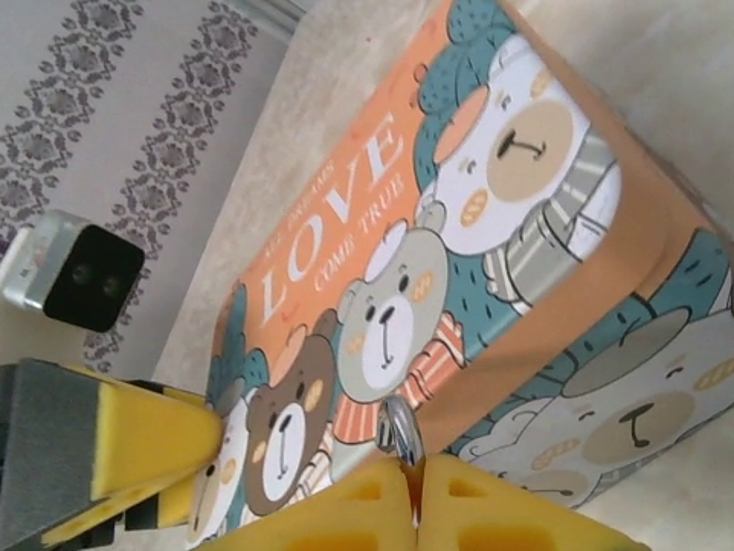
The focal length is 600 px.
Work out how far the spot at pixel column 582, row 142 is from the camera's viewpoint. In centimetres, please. 10.5 centimetres
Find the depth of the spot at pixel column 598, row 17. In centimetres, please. 23.7 centimetres
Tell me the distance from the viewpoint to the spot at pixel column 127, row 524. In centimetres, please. 25.2 centimetres
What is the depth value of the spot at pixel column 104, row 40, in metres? 0.737 metres
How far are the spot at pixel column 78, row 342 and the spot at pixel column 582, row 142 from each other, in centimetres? 23.4 centimetres
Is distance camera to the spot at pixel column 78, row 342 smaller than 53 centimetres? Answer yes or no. yes
